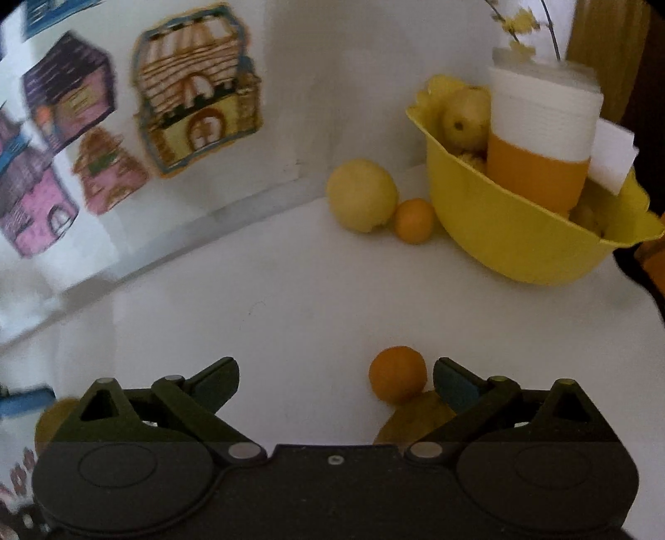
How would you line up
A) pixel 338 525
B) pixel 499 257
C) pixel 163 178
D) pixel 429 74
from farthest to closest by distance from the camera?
pixel 429 74, pixel 499 257, pixel 163 178, pixel 338 525

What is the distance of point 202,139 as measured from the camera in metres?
0.174

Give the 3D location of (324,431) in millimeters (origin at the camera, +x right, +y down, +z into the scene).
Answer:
(-7, 84, 166)

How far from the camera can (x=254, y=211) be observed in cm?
24.7

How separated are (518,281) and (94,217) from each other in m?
0.320

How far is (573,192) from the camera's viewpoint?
0.516 feet

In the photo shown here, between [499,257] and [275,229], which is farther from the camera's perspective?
[275,229]

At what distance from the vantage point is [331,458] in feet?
0.174

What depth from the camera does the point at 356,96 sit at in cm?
21.0

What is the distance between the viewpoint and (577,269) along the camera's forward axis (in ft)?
0.548

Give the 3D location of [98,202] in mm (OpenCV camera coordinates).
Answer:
(-158, -56, 157)

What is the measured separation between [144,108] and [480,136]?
234mm

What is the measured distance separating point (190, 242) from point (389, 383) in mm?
188

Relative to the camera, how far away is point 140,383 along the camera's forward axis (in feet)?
0.585

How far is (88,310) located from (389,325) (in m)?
0.252

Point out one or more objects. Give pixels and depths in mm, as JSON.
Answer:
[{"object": "greenish-yellow fruit", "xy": [416, 422], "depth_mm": 129}, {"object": "lemon", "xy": [362, 195], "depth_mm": 219}, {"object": "small orange", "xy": [397, 374], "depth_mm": 160}, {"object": "white-and-orange cup", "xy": [540, 146], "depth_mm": 148}, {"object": "yellow bowl", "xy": [511, 245], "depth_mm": 176}]

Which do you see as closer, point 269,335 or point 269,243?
point 269,335

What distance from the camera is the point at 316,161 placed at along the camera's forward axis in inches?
9.45
